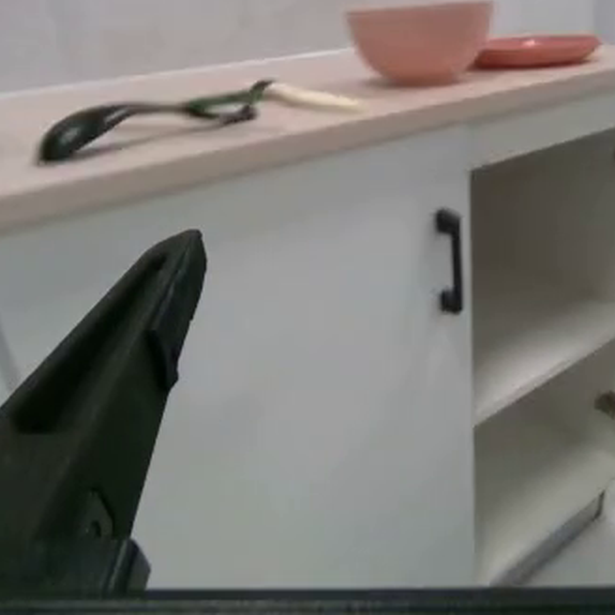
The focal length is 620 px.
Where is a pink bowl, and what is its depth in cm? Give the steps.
Pixel: (419, 42)
Edges: (355, 43), (484, 43)
Apparent size = 484 − 355 = 129 px
Actual size ≈ 12.9 cm
Distance = focal length × actual size / apparent size = 620 × 12.9 / 129 = 62.0 cm
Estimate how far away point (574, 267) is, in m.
0.978
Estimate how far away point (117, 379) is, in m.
0.087
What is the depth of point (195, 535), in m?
0.494
